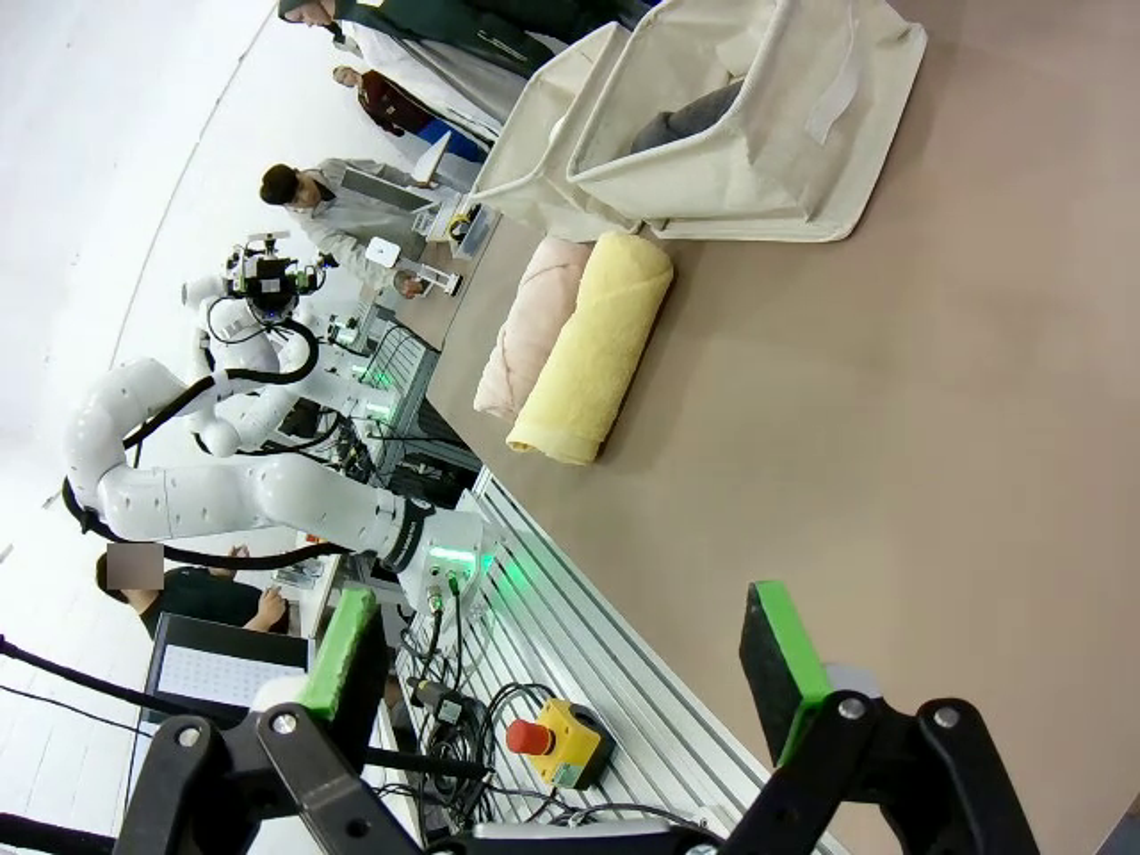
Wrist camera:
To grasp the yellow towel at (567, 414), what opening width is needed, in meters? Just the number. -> 0.07
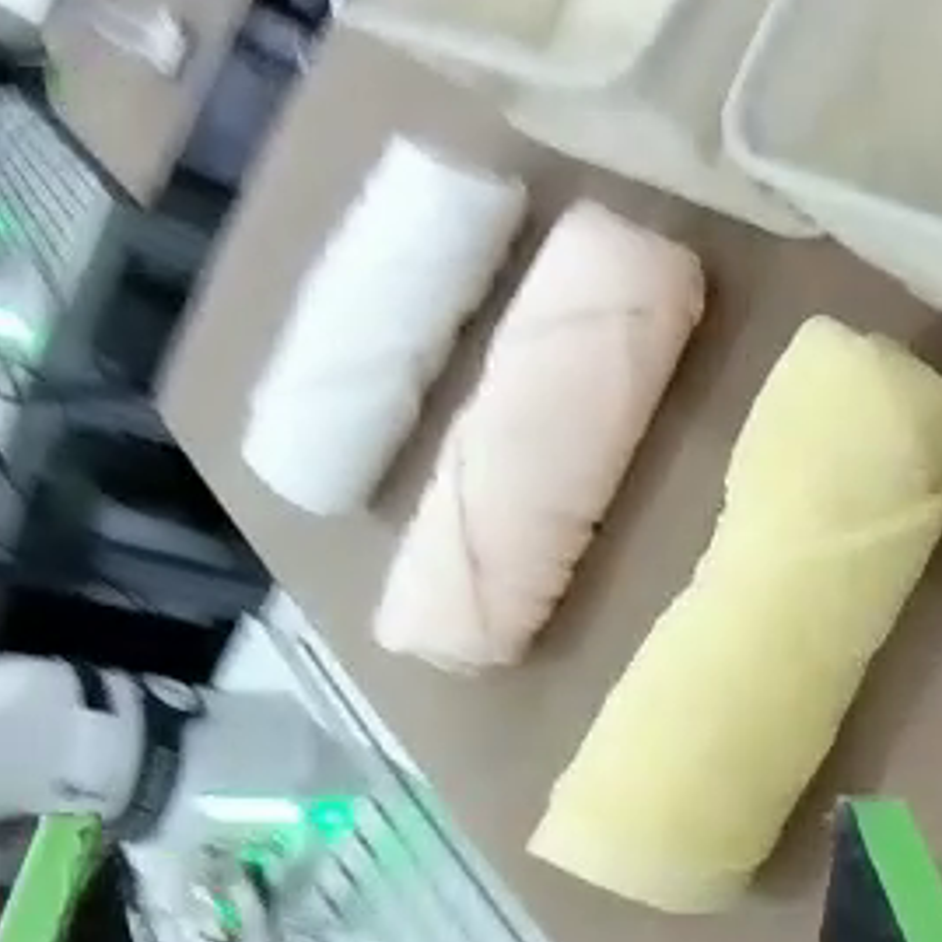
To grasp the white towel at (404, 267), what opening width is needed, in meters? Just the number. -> 0.09
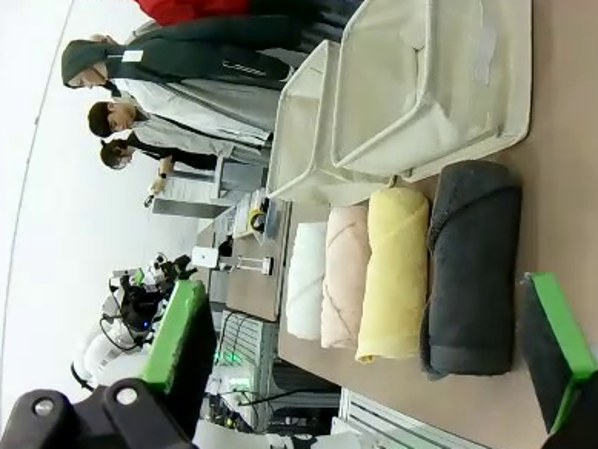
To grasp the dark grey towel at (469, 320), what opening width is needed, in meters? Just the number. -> 0.08
